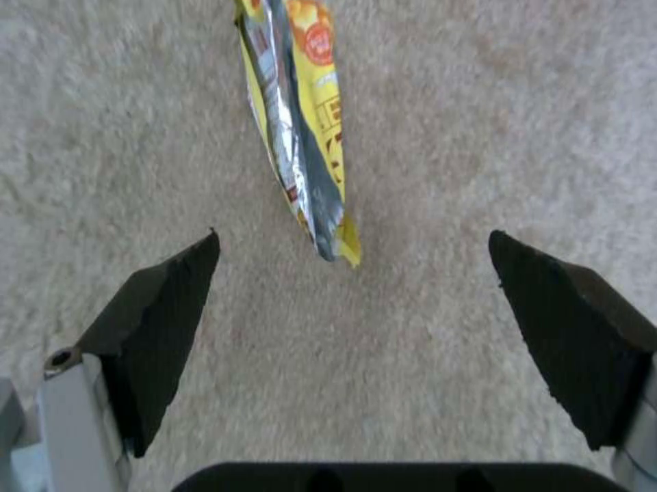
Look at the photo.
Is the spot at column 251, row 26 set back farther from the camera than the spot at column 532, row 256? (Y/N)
Y

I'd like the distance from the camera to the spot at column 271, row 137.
131 mm

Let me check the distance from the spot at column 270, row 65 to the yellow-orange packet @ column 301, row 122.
21 mm

